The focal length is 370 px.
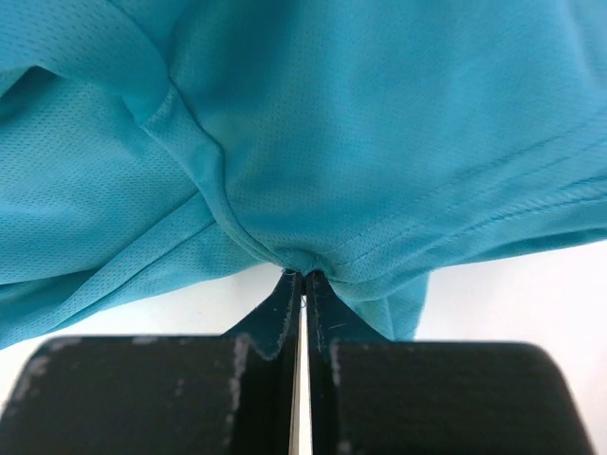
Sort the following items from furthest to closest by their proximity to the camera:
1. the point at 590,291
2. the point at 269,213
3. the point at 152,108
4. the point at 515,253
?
the point at 590,291
the point at 515,253
the point at 269,213
the point at 152,108

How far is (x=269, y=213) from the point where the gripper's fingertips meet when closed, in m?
0.028

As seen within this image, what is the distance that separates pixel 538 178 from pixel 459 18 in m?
0.067

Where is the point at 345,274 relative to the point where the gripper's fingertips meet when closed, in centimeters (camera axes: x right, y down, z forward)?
(1.7, 0.1, 0.3)

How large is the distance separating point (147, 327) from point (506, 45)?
0.632ft

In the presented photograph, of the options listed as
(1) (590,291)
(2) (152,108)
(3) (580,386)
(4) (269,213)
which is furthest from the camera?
(3) (580,386)

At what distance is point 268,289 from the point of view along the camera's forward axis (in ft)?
0.582

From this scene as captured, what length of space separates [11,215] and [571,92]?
20.7 cm

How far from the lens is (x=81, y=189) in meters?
0.137

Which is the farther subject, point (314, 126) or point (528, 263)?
point (528, 263)

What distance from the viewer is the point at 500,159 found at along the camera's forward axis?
0.139 m

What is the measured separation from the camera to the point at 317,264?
5.91 inches

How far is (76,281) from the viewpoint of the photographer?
15.3 cm

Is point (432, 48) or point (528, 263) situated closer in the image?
point (432, 48)

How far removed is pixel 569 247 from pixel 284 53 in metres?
0.162

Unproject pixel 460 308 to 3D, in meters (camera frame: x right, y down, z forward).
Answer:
(0.079, 0.040, 0.190)

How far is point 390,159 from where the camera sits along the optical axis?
0.138 metres

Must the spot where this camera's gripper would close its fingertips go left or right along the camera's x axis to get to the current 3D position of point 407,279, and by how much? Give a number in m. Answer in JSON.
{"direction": "right", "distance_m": 0.044}

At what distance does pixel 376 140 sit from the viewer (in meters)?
0.134

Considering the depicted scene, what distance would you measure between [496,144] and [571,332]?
5.25 inches

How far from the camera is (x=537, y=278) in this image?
18.6 cm

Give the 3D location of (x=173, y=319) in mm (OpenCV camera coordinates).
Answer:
(-66, 44, 181)

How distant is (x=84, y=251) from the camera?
14.7 cm

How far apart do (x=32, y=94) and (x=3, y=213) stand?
4.7 cm

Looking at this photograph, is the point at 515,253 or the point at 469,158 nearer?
the point at 469,158

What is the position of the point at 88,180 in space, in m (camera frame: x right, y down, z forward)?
(-0.081, -0.018, 0.136)

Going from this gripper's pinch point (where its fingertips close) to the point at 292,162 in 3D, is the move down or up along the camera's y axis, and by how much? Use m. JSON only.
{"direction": "up", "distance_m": 0.041}
